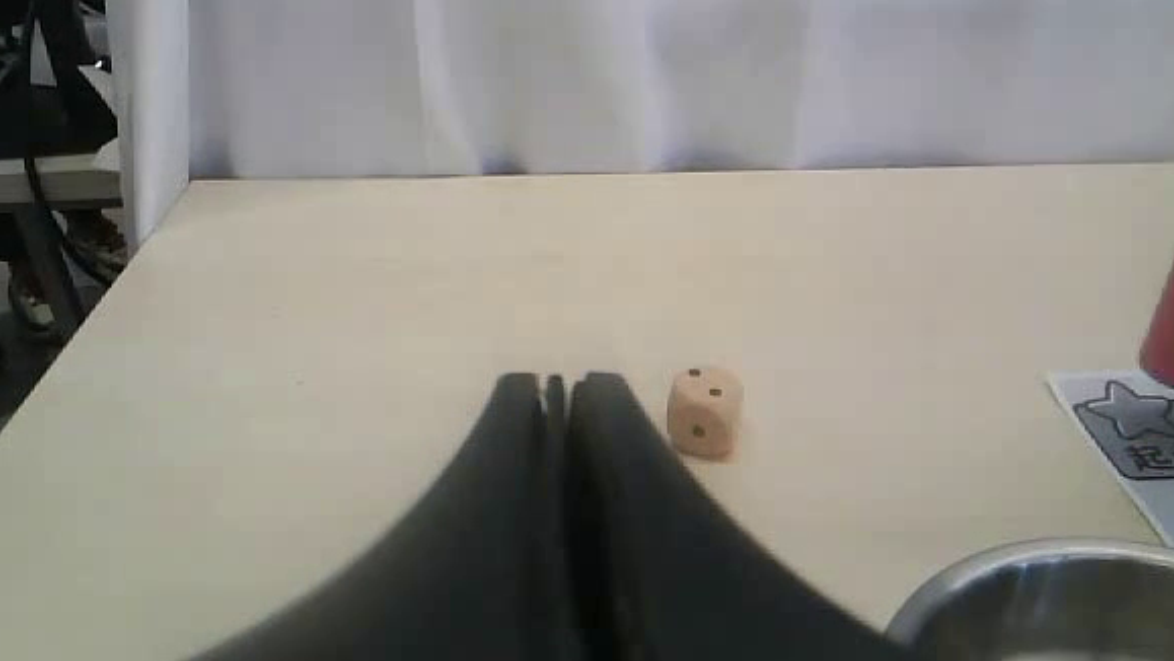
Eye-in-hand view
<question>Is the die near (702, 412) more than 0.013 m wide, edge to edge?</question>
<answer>yes</answer>
